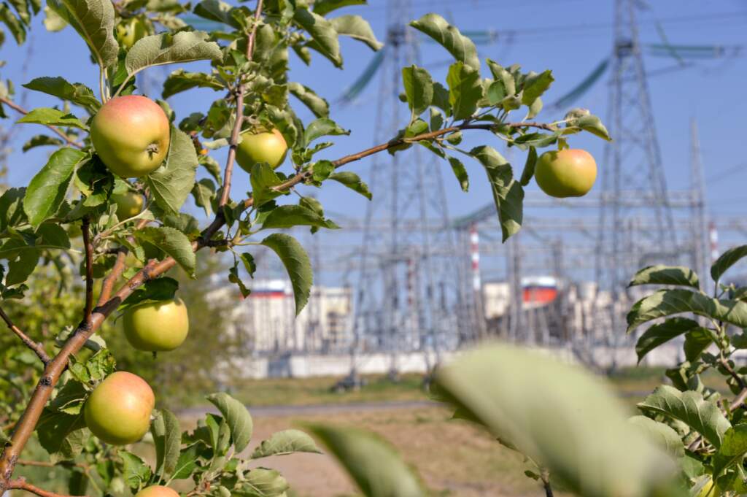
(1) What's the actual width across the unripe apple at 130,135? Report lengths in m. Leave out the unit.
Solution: 0.07
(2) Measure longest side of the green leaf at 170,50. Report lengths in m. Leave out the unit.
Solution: 0.08
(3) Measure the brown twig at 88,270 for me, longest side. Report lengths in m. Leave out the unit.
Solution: 0.09
